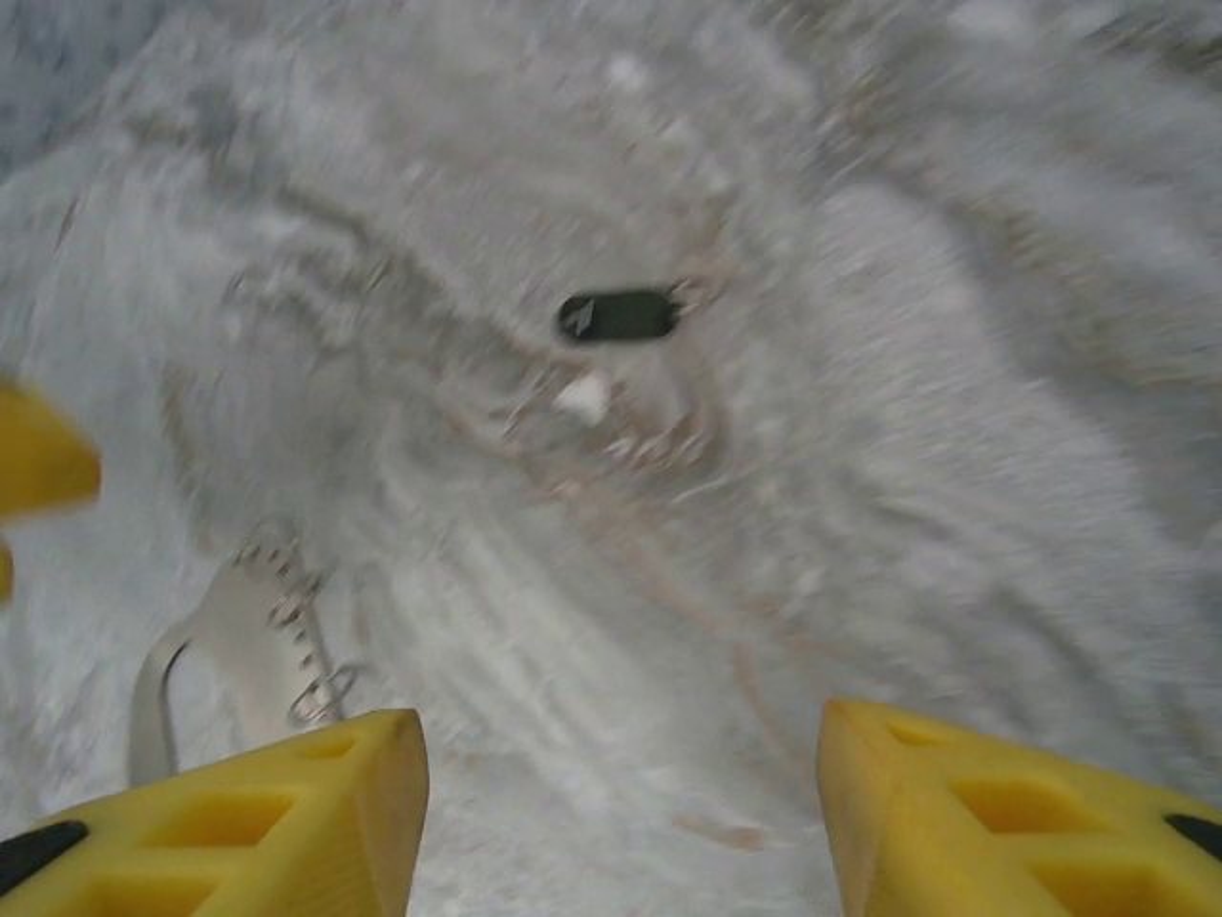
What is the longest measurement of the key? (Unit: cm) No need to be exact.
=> 5 cm.
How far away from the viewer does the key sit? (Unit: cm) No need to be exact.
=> 28 cm.
